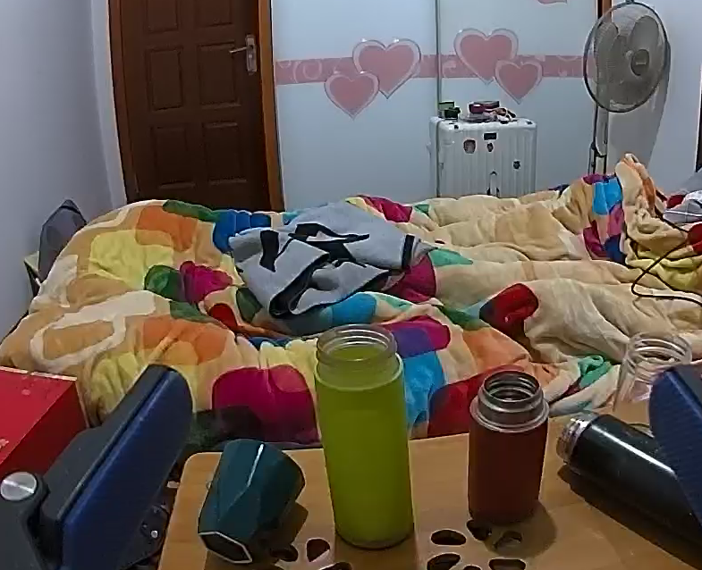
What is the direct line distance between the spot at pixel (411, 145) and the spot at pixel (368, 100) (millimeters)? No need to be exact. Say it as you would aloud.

two hundred seventy-three millimetres

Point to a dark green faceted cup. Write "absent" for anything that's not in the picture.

(249, 495)

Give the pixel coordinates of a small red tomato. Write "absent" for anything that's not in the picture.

absent

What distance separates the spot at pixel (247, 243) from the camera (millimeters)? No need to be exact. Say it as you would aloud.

one thousand forty-eight millimetres

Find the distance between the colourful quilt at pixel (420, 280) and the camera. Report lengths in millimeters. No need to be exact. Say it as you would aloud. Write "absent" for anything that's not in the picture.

nine hundred seventy-six millimetres

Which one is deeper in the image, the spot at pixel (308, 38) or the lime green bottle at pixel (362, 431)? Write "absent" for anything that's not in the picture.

the spot at pixel (308, 38)

